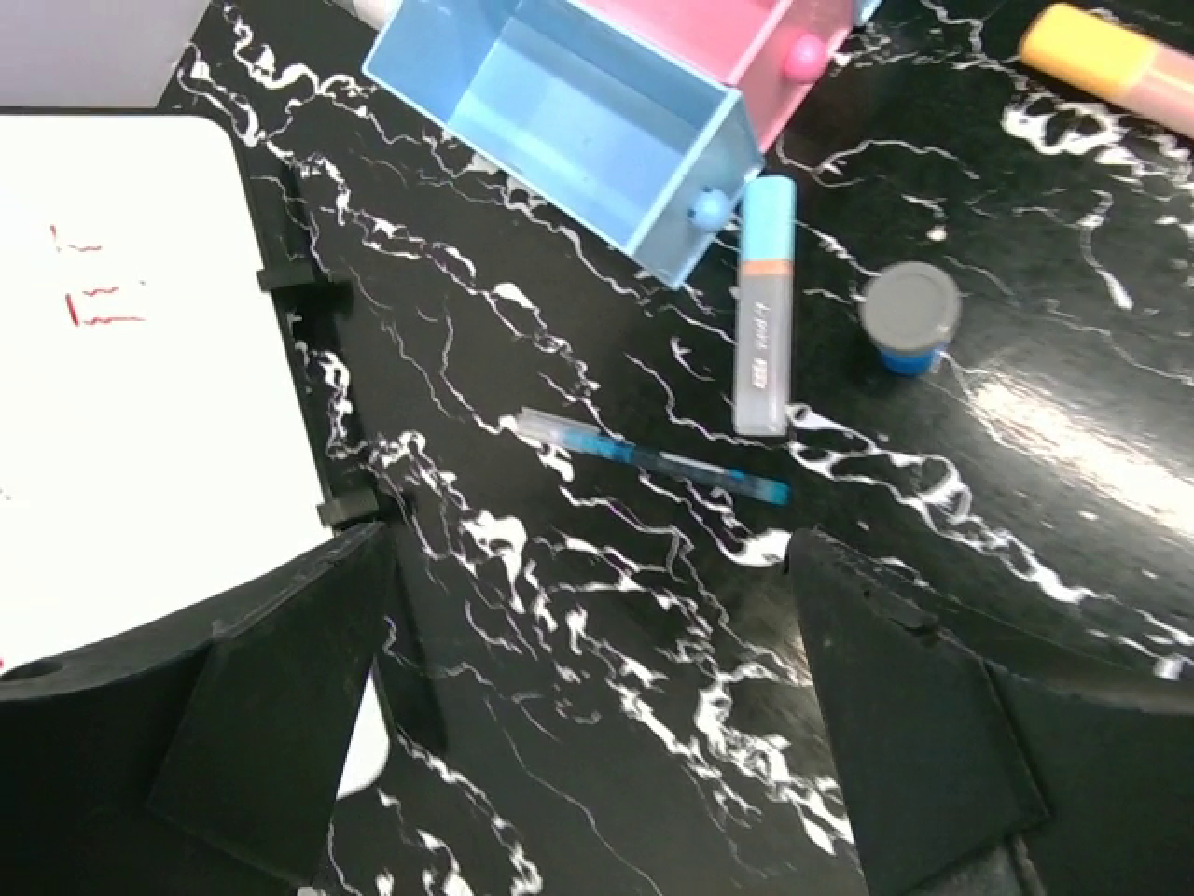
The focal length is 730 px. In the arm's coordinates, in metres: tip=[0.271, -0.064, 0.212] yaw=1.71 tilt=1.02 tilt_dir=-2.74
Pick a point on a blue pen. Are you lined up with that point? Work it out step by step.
Blue pen: pixel (545, 428)
Where the gripper would land, going straight down: (762, 541)
Offset right in the image ~ -0.107 m
Offset up in the image ~ 0.055 m
Image right, in the arm's axes = (cos(yaw), sin(yaw)) = (cos(1.71), sin(1.71)) = (-0.139, 0.990)
Image up, in the arm's axes = (-sin(yaw), cos(yaw)) = (-0.990, -0.139)
Move = offset right * image right + offset up * image up = -0.107 * (-0.139, 0.990) + 0.055 * (-0.990, -0.139) = (-0.040, -0.114) m
Goal = tip + move = (0.271, -0.064) + (-0.040, -0.114) = (0.231, -0.178) m
Length of the move = sqrt((-0.040)**2 + (-0.114)**2) = 0.121 m
Lined up (within 0.02 m)? 0.121 >= 0.02, so no
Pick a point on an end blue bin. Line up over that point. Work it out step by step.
End blue bin: pixel (637, 144)
Where the gripper would land, going straight down: (762, 541)
Offset right in the image ~ -0.058 m
Offset up in the image ~ 0.197 m
Image right, in the arm's axes = (cos(yaw), sin(yaw)) = (cos(1.71), sin(1.71)) = (-0.139, 0.990)
Image up, in the arm's axes = (-sin(yaw), cos(yaw)) = (-0.990, -0.139)
Move = offset right * image right + offset up * image up = -0.058 * (-0.139, 0.990) + 0.197 * (-0.990, -0.139) = (-0.187, -0.085) m
Goal = tip + move = (0.271, -0.064) + (-0.187, -0.085) = (0.084, -0.149) m
Length of the move = sqrt((-0.187)**2 + (-0.085)**2) = 0.205 m
Lined up before moving (within 0.02 m)? 0.205 >= 0.02, so no
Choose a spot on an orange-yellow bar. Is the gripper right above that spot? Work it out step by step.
Orange-yellow bar: pixel (1129, 70)
Where the gripper would land, going straight down: (762, 541)
Offset right in the image ~ 0.147 m
Offset up in the image ~ 0.185 m
Image right, in the arm's axes = (cos(yaw), sin(yaw)) = (cos(1.71), sin(1.71)) = (-0.139, 0.990)
Image up, in the arm's axes = (-sin(yaw), cos(yaw)) = (-0.990, -0.139)
Move = offset right * image right + offset up * image up = 0.147 * (-0.139, 0.990) + 0.185 * (-0.990, -0.139) = (-0.204, 0.120) m
Goal = tip + move = (0.271, -0.064) + (-0.204, 0.120) = (0.067, 0.056) m
Length of the move = sqrt((-0.204)**2 + 0.120**2) = 0.237 m
Lined up (within 0.02 m)? 0.237 >= 0.02, so no
